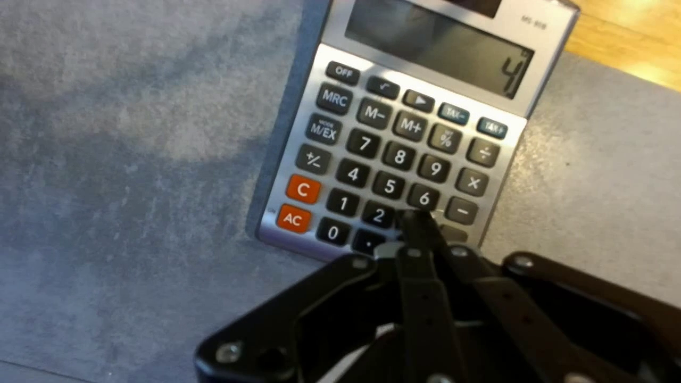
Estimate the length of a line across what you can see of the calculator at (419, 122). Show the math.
Actual span ≈ 10.1 cm
Opposite edges: (305, 84), (513, 154)
Apparent span = √((513 - 305)² + (154 - 84)²) = 219 px
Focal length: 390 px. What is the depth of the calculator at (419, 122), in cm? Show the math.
Distance from the camera = focal length × actual span / apparent span = 390 × 10.1 / 219 = 18.0 cm
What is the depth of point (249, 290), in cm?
19.1
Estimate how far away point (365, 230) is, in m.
0.18
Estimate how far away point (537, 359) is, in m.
0.07
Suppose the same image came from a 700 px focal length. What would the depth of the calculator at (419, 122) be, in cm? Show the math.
Distance from the camera = focal length × actual span / apparent span = 700 × 10.1 / 219 = 32.3 cm
